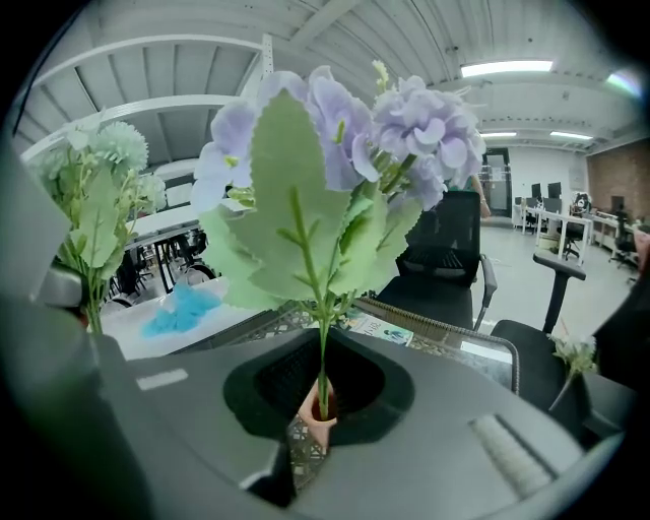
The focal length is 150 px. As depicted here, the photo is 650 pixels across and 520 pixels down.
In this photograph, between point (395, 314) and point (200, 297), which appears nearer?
point (395, 314)

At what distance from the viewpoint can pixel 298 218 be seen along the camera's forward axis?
76 mm

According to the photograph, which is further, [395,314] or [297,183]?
[395,314]

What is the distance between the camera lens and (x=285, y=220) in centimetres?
7.5

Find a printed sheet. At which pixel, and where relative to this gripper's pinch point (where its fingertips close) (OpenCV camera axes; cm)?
(380, 327), offset (12.8, 10.7, 20.8)

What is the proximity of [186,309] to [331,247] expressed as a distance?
69.5 cm

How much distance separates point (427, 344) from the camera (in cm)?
26.1

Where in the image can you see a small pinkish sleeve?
(316, 417)

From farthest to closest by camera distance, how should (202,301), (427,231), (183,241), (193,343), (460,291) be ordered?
1. (183,241)
2. (427,231)
3. (460,291)
4. (202,301)
5. (193,343)

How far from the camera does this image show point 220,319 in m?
0.484

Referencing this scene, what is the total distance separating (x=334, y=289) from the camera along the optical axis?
0.096 metres

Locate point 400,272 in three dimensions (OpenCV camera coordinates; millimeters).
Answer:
(495, 110, 958)

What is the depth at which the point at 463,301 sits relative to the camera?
585mm

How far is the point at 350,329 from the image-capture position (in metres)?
0.325

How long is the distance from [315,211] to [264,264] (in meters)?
0.042

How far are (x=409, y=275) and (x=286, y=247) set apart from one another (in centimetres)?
102.1

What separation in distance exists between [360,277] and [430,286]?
2.903 feet

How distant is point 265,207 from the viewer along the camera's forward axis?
0.071 metres

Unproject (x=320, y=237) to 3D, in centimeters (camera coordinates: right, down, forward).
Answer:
(-0.3, -1.0, 8.1)
